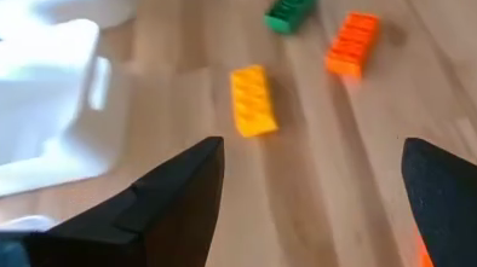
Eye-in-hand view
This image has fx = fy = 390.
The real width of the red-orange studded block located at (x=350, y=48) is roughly 33 millimeters.
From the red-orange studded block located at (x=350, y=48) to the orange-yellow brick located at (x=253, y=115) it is 108 millimeters.
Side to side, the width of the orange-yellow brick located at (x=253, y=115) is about 34 millimeters.
